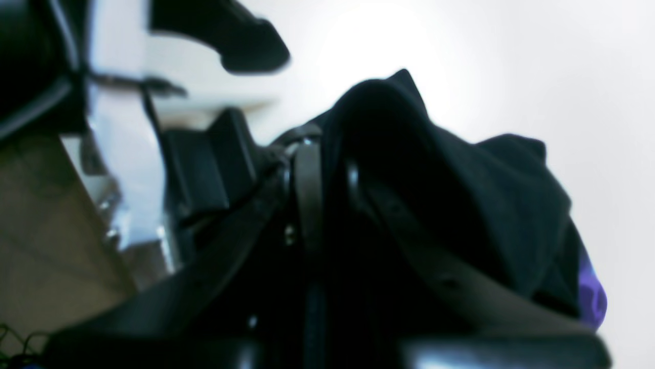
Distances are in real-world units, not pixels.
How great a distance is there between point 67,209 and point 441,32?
1.09m

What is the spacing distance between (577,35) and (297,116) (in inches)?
9.37

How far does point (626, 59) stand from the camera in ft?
0.74

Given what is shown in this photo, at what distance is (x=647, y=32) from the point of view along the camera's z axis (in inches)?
9.07

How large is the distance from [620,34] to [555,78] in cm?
7.7

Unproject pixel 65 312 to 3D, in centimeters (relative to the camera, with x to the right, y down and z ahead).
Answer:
(-78.9, 38.3, 82.7)

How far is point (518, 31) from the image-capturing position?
22.2 centimetres

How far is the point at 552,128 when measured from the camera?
21.5 cm

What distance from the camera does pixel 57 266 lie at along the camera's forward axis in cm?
83.4

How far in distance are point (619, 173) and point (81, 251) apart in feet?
3.85

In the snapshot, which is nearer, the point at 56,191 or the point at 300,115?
the point at 300,115

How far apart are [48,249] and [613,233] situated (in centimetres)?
123.6

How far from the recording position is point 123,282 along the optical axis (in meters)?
0.84

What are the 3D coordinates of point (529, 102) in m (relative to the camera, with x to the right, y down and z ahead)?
(0.156, -0.064, 0.217)

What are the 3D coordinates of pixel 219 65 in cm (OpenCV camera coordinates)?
(-8.0, -8.8, 20.6)

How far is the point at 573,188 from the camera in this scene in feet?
0.69

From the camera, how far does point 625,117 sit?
0.723 ft

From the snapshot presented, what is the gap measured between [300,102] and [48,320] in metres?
1.12

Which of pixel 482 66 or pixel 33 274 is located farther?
pixel 33 274

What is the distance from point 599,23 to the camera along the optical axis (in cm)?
22.8
